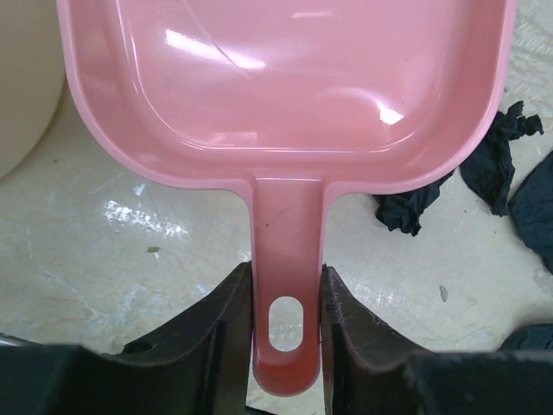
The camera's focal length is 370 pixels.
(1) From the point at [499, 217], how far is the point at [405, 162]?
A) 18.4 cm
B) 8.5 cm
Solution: A
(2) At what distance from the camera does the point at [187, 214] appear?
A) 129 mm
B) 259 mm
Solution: B
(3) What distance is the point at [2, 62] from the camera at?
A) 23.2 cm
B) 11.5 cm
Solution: A
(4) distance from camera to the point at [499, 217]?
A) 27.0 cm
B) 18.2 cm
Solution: A
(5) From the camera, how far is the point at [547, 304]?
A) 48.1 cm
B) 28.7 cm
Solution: B
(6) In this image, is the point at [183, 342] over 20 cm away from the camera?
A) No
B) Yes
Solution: A
